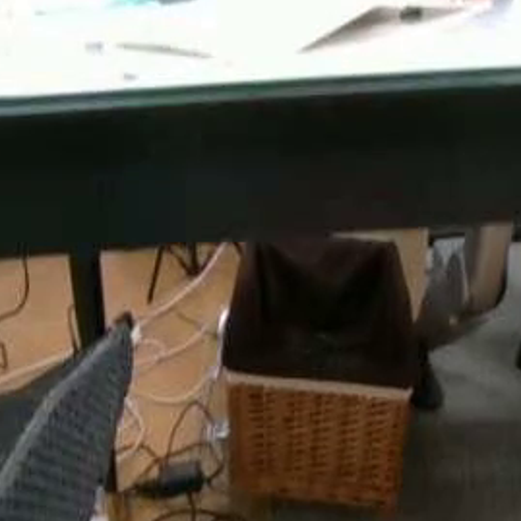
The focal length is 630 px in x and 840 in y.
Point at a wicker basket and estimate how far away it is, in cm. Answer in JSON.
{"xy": [312, 440], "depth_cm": 104.0}
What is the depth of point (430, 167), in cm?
21.4
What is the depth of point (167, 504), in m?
1.288
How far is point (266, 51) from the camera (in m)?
0.232
